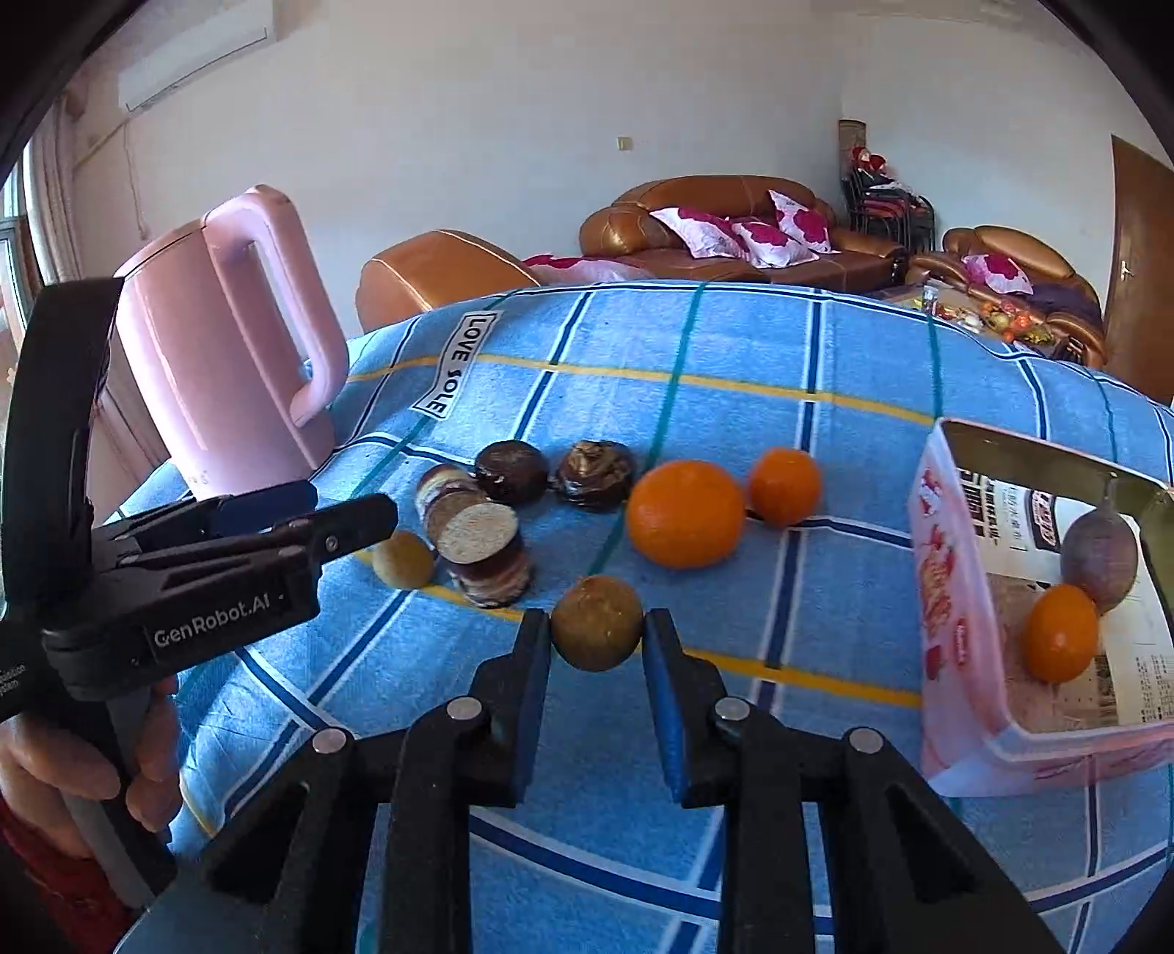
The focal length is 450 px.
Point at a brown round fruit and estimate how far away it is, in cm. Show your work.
Pixel: (596, 621)
Opposite edges: (596, 575), (596, 671)
Apparent size = 671 - 575 = 96 px
Actual size ≈ 2.5 cm
Depth = focal length × actual size / apparent size = 450 × 2.5 / 96 = 11.7 cm
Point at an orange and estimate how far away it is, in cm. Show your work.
Pixel: (687, 508)
Opposite edges: (626, 514), (744, 514)
Apparent size = 744 - 626 = 118 px
Actual size ≈ 4.5 cm
Depth = focal length × actual size / apparent size = 450 × 4.5 / 118 = 17.2 cm
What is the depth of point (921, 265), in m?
2.113
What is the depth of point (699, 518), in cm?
16.2
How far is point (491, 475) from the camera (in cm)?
21.2
